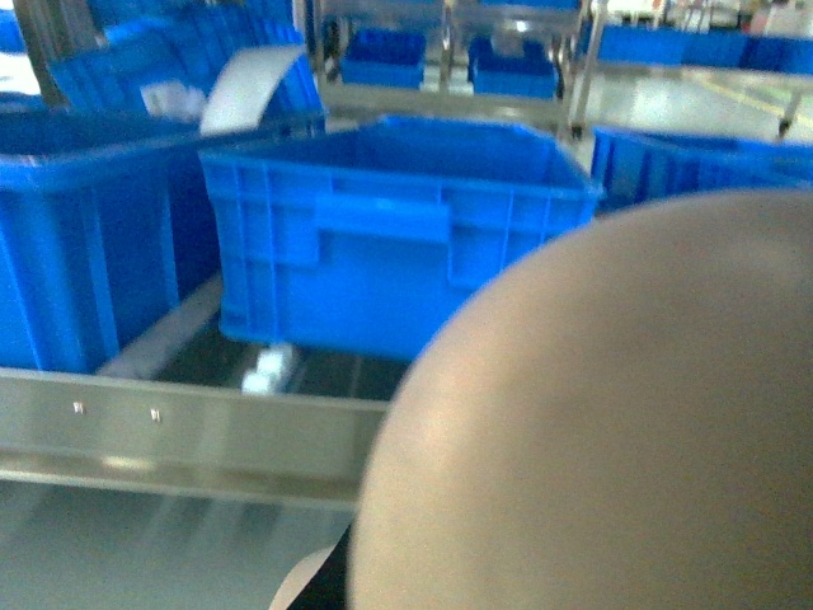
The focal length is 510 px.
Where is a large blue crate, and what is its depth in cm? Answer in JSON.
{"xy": [360, 234], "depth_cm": 41.9}
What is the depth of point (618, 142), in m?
1.04
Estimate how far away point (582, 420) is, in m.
0.06
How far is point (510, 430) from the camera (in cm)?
6.7
